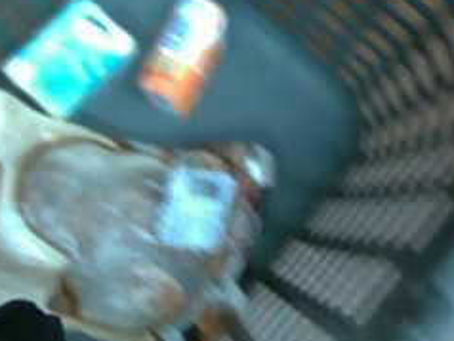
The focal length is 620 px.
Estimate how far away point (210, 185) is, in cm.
40.5
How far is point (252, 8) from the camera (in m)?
0.462
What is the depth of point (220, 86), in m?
0.458
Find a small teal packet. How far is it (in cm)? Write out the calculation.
Pixel: (81, 48)
Edges: (30, 97), (109, 20)
Size in the image = √((109 − 30)² + (97 − 20)²) = 110 px
Physical size ≈ 7.4 cm
Distance from the camera = focal length × physical size / size in the image = 620 × 7.4 / 110 = 41.7 cm
